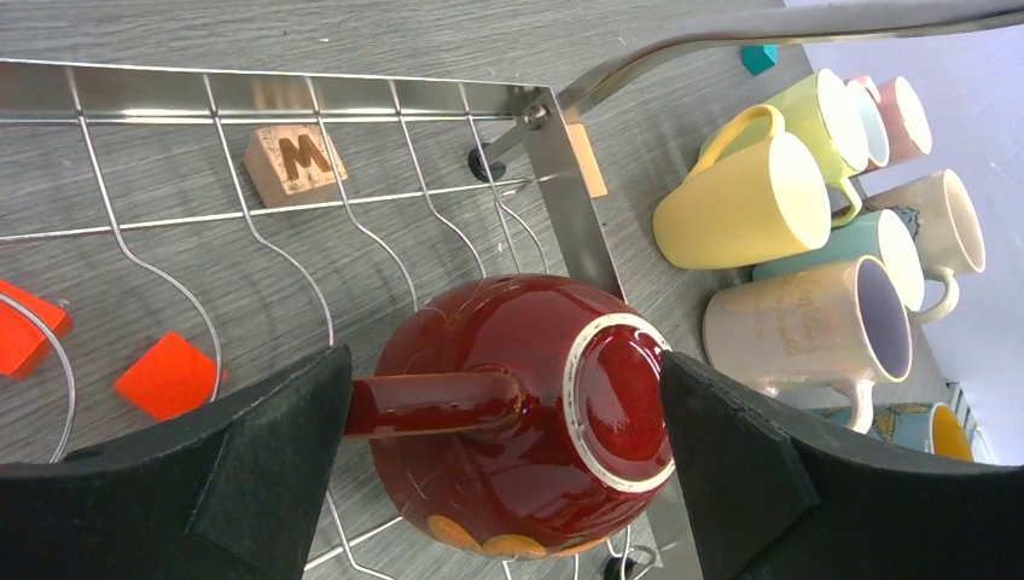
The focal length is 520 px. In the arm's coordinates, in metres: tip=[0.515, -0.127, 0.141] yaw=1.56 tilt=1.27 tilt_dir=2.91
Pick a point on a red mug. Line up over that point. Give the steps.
Red mug: at (506, 416)
Going straight down, the gripper lands at: (488, 360)
Offset right in the picture ~ 0.001 m
Offset up in the picture ~ -0.017 m
Picture right, in the arm's axes = (cos(yaw), sin(yaw)) = (cos(1.56), sin(1.56)) = (0.011, 1.000)
Picture up, in the arm's axes = (-sin(yaw), cos(yaw)) = (-1.000, 0.011)
Move = offset right * picture right + offset up * picture up = 0.001 * (0.011, 1.000) + (-0.017) * (-1.000, 0.011) = (0.017, 0.001) m
Target = tip + move = (0.515, -0.127) + (0.017, 0.001) = (0.532, -0.126) m
Length of the move = sqrt(0.017**2 + 0.001**2) = 0.017 m
Lined up before moving (within 0.02 m)? 0.017 < 0.02, so yes
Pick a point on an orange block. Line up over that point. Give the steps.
Orange block: at (164, 383)
Going straight down, the gripper lands at: (488, 360)
Offset right in the picture ~ -0.078 m
Offset up in the picture ~ -0.003 m
Picture right, in the arm's axes = (cos(yaw), sin(yaw)) = (cos(1.56), sin(1.56)) = (0.011, 1.000)
Picture up, in the arm's axes = (-sin(yaw), cos(yaw)) = (-1.000, 0.011)
Move = offset right * picture right + offset up * picture up = -0.078 * (0.011, 1.000) + (-0.003) * (-1.000, 0.011) = (0.002, -0.078) m
Target = tip + move = (0.515, -0.127) + (0.002, -0.078) = (0.517, -0.205) m
Length of the move = sqrt(0.002**2 + (-0.078)**2) = 0.078 m
Lined up before moving (within 0.02 m)? 0.078 >= 0.02, so no
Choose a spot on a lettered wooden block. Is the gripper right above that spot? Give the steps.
Lettered wooden block: at (286, 160)
Going straight down, the gripper lands at: (488, 360)
Offset right in the picture ~ -0.052 m
Offset up in the picture ~ 0.090 m
Picture right, in the arm's axes = (cos(yaw), sin(yaw)) = (cos(1.56), sin(1.56)) = (0.011, 1.000)
Picture up, in the arm's axes = (-sin(yaw), cos(yaw)) = (-1.000, 0.011)
Move = offset right * picture right + offset up * picture up = -0.052 * (0.011, 1.000) + 0.090 * (-1.000, 0.011) = (-0.091, -0.051) m
Target = tip + move = (0.515, -0.127) + (-0.091, -0.051) = (0.424, -0.178) m
Length of the move = sqrt((-0.091)**2 + (-0.051)**2) = 0.104 m
Lined up (within 0.02 m)? 0.104 >= 0.02, so no
